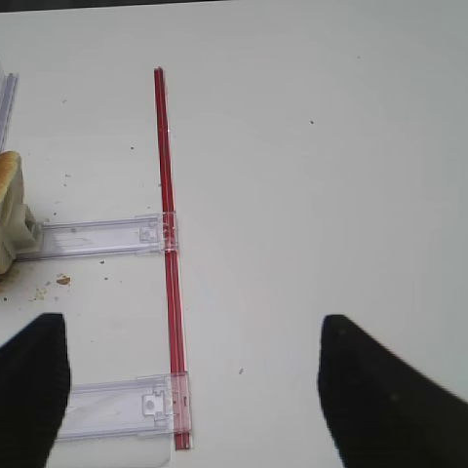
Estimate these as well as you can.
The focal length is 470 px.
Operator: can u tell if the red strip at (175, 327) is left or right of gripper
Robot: left
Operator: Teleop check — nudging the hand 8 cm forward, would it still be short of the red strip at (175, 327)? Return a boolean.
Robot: true
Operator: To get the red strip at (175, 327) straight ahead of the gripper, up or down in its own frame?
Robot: down
